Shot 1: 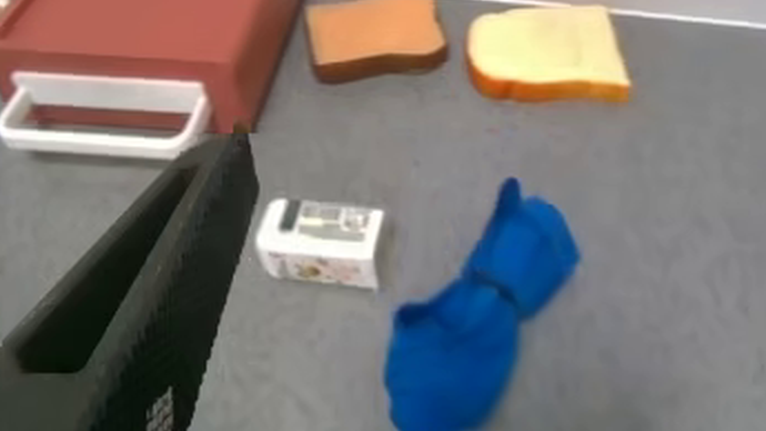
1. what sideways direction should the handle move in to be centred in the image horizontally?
right
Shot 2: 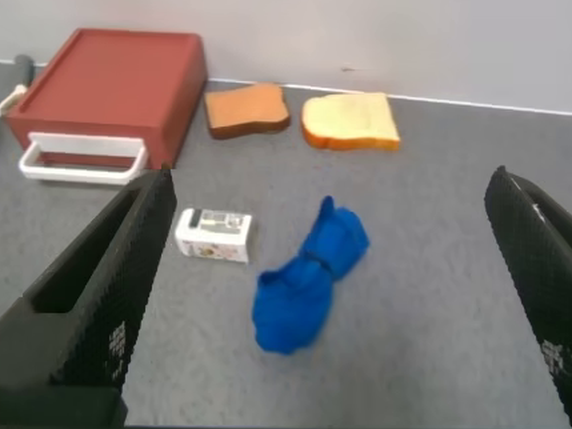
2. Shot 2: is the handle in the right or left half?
left
